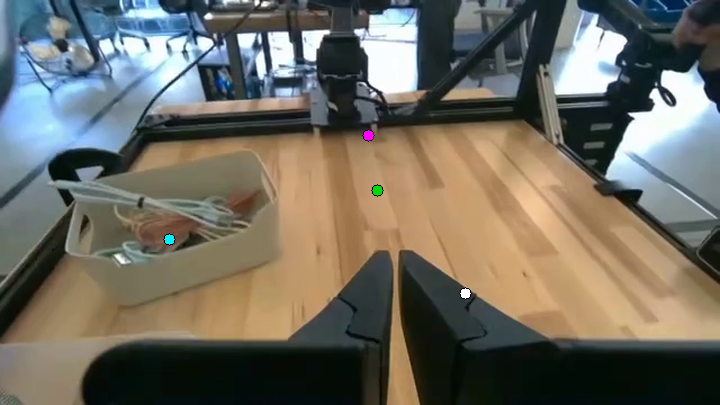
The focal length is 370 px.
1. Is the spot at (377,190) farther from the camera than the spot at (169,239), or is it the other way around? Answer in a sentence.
My answer is the spot at (377,190).
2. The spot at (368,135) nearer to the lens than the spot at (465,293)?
no
